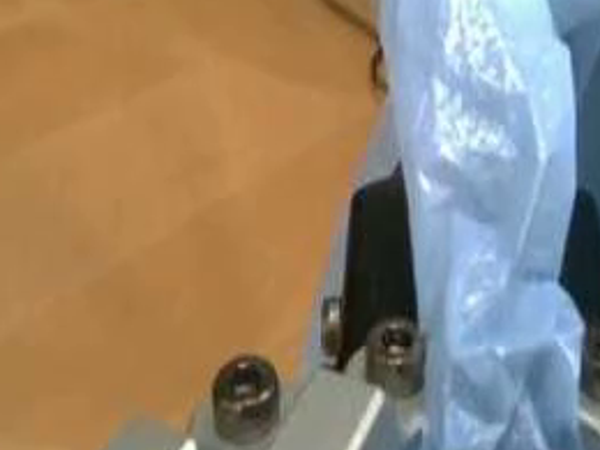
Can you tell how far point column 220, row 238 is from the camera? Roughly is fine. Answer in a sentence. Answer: Relative to the camera, point column 220, row 238 sits at a depth of 0.76 metres.
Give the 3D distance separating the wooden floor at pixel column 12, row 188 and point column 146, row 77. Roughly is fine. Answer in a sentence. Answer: The distance of the wooden floor at pixel column 12, row 188 from point column 146, row 77 is about 0.18 metres.
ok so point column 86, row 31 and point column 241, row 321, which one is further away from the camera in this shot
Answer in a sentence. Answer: As for point column 86, row 31 and point column 241, row 321, the farther away is point column 86, row 31.
